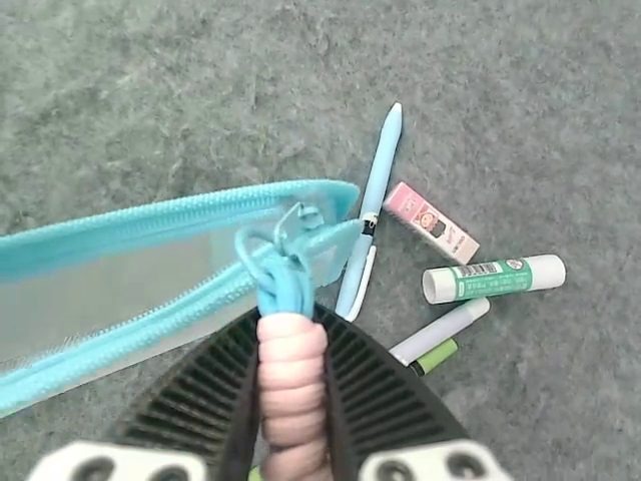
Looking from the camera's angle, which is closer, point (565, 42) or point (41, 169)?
point (41, 169)

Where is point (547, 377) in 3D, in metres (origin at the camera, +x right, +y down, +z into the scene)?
(0.131, 0.082, 0.272)

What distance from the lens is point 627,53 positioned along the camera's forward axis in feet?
1.007

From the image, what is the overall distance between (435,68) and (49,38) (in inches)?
8.69

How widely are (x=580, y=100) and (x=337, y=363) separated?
27.6 cm

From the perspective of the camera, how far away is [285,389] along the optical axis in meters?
0.107

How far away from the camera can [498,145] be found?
283 mm

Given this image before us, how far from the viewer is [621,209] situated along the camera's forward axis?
0.293 metres

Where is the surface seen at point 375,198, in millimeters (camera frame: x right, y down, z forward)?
(26, -24, 259)

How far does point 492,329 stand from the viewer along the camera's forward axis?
10.63 inches

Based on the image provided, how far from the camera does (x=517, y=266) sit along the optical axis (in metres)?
0.260

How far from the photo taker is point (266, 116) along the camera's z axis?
261 mm

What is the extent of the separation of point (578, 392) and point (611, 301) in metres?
0.061

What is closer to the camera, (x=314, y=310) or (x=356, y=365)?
(x=356, y=365)

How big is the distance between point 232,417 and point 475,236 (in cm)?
21.8

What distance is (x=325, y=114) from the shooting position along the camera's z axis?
26.7 centimetres

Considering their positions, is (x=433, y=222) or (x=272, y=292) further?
(x=433, y=222)
